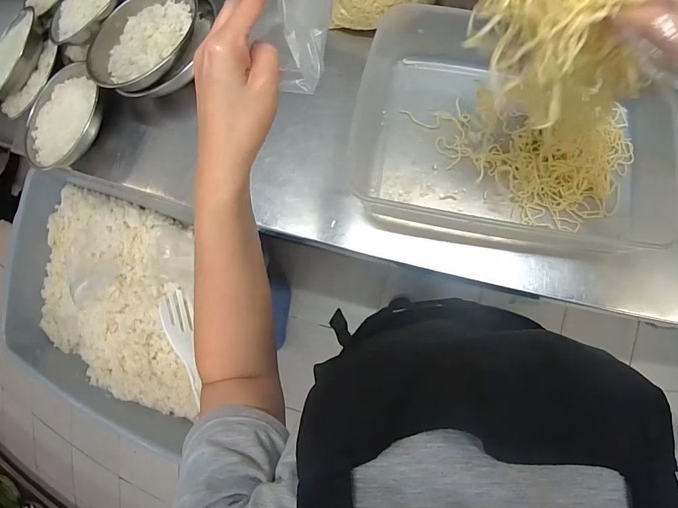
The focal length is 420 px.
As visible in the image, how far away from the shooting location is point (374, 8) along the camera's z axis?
458 mm

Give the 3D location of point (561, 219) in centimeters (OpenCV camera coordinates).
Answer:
(26.2, -4.0, 44.4)

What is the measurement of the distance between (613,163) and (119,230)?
833 mm

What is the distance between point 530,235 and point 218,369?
0.369 meters

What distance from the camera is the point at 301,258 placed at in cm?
129.9

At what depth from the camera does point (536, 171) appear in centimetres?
44.8

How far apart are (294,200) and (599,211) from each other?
0.375m

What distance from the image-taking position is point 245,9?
0.232 m

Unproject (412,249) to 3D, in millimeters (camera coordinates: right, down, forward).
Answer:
(85, -5, 480)

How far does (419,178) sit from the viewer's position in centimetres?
48.0

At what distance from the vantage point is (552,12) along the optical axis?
7.02 inches

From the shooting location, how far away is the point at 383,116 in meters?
0.497

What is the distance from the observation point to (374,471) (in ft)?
0.649

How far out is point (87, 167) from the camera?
56.0 centimetres

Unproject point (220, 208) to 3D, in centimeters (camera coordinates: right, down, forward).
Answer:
(-8.1, -2.9, 27.3)

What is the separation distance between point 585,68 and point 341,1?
14.30 inches

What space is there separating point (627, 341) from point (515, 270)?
1.008 meters
